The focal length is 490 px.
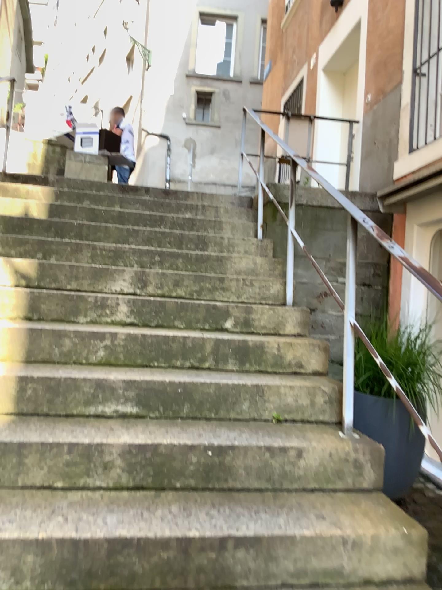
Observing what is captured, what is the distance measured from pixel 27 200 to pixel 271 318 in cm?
243

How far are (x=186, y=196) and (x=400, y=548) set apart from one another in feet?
11.8

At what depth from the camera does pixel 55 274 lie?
9.58ft

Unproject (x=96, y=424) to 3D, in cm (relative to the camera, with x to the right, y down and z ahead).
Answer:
(-49, 51, 192)

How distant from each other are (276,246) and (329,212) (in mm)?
659

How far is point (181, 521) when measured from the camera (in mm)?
1535

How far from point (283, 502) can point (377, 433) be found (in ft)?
4.35

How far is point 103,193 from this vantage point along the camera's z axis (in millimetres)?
4449

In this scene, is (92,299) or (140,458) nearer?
(140,458)

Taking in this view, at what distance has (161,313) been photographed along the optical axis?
2703mm

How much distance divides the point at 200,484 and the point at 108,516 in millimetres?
369

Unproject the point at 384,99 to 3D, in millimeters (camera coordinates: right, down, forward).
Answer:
(1495, -1785, 4496)

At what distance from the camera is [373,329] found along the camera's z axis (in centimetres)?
318

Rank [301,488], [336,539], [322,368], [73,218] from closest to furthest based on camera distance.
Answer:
[336,539], [301,488], [322,368], [73,218]

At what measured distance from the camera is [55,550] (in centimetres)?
138

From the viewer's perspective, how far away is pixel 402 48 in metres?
4.27

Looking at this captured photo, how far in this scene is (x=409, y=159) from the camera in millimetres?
3984

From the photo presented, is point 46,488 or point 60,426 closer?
point 46,488

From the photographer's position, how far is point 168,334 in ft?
8.29

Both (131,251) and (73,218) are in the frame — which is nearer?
(131,251)

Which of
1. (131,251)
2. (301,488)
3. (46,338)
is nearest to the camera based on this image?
(301,488)

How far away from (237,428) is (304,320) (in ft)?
3.40

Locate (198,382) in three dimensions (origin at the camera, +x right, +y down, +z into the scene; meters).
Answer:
(-0.11, 0.40, 2.21)
